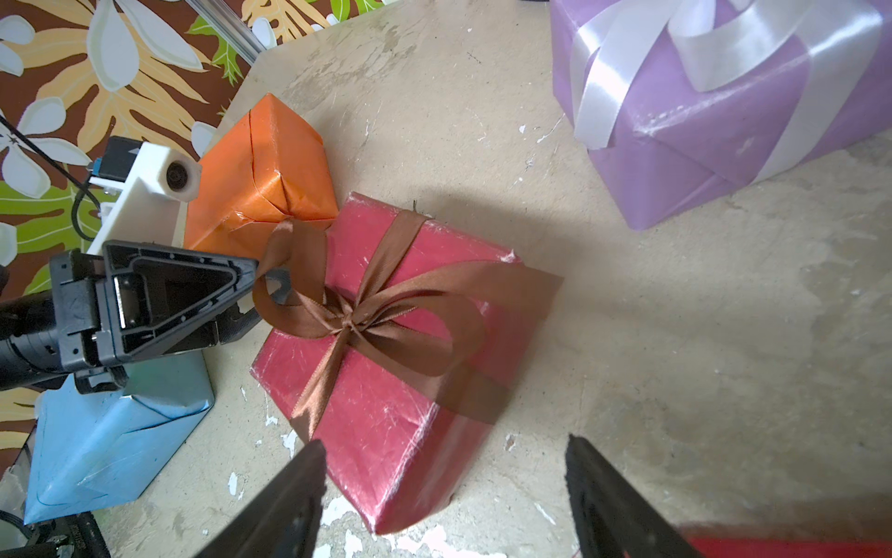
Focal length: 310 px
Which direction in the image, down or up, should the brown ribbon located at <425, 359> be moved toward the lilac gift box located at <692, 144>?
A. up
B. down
A. up
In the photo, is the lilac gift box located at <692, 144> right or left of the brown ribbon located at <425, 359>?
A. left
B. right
B. right
